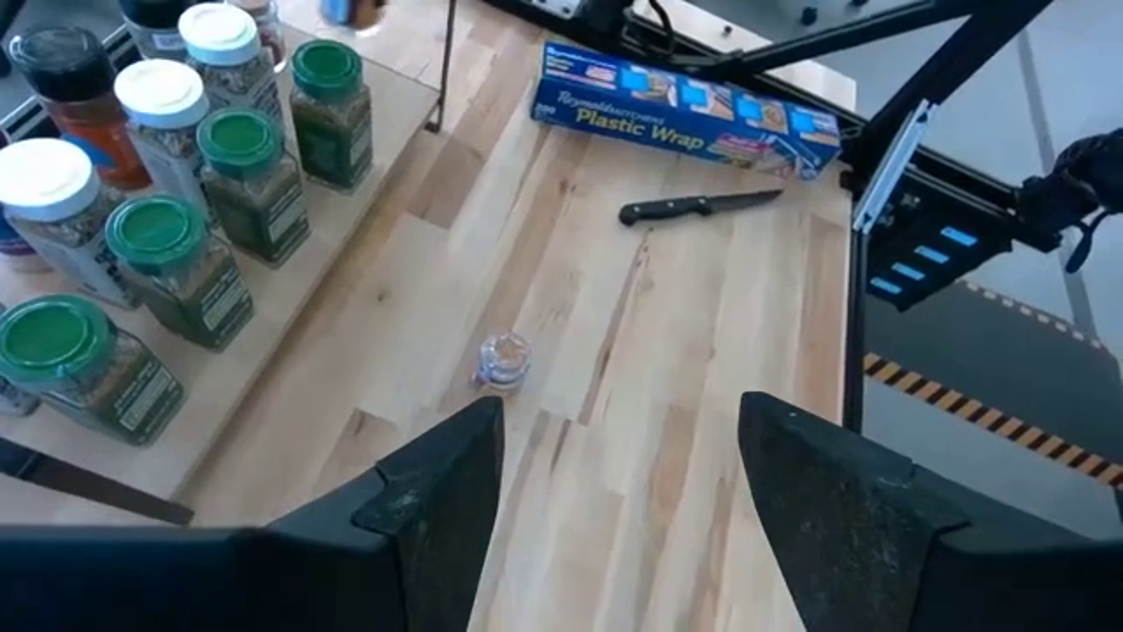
<question>In terms of distance from the camera, is the knife at (660,209) closer or farther than the white-capped jar at (57,201)? Return JSON.</question>
<answer>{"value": "farther"}</answer>
<question>Moving the knife at (660,209) horizontally to reach the white-capped jar at (57,201): right or left? Return JSON.</question>
<answer>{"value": "left"}</answer>
<question>which direction does the knife at (660,209) need to be dragged to reach the green-capped jar at (181,269), right or left? Return JSON.</question>
<answer>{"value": "left"}</answer>
<question>Hey, can you tell me whether the green-capped jar at (181,269) is closer to the camera or farther from it than the knife at (660,209)? Return JSON.</question>
<answer>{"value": "closer"}</answer>
